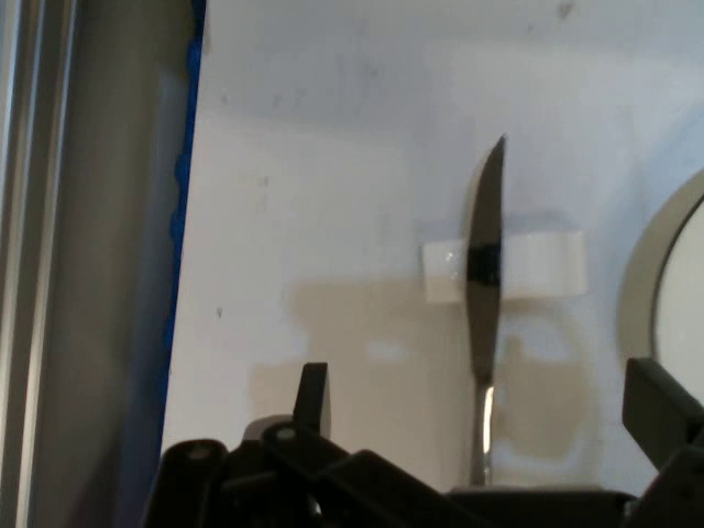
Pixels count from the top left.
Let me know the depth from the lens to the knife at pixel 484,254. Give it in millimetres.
Approx. 324mm.

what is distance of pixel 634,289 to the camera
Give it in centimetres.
Approx. 31.6cm.

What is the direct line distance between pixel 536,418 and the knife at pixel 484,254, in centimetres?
Approx. 8.5cm.

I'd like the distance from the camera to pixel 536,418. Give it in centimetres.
Approx. 32.9cm.

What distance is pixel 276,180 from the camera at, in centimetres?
Approx. 36.1cm.

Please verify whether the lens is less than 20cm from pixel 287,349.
Nope.

